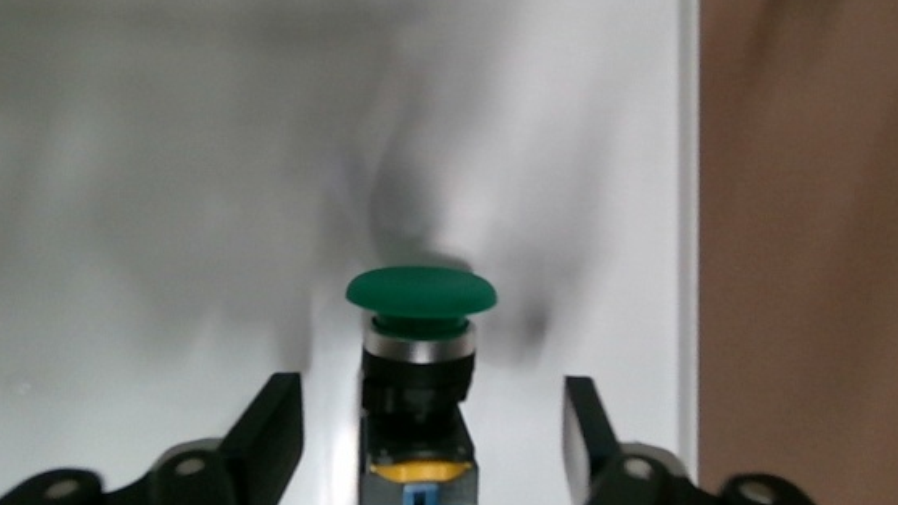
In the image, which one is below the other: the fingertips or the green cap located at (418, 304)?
the fingertips

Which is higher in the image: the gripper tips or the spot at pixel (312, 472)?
the gripper tips

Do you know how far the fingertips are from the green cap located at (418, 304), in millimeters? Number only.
30

